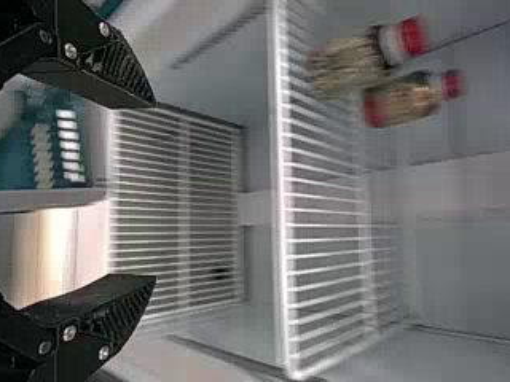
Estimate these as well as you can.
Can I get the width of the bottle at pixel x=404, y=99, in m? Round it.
0.06m
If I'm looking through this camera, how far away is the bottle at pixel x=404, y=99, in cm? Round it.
47cm
